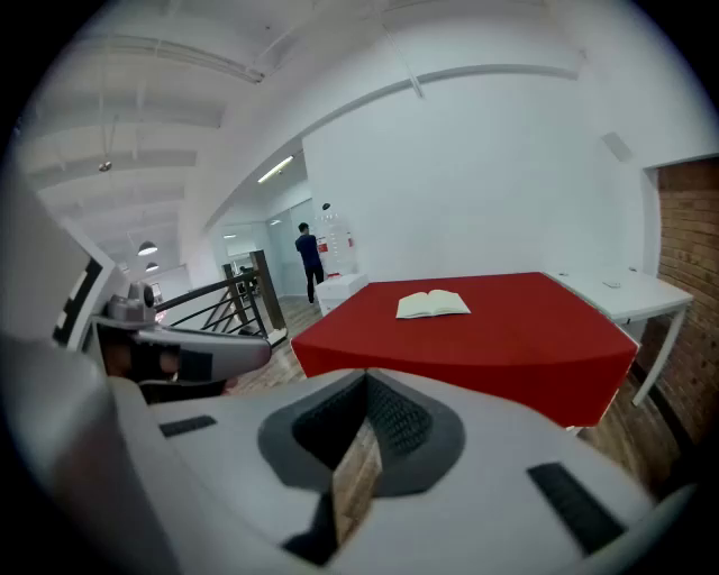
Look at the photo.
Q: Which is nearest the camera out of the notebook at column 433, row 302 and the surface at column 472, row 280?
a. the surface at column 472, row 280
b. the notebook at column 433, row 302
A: b.
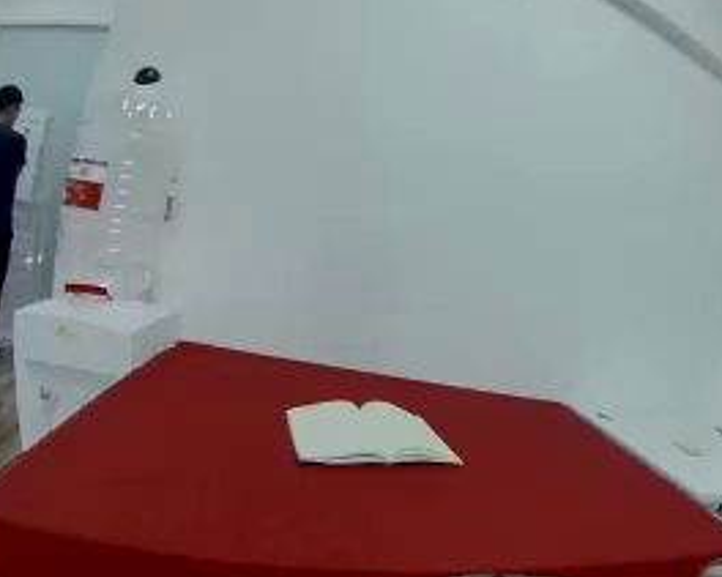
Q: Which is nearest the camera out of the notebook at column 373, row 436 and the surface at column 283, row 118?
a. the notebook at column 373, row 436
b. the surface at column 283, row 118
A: a.
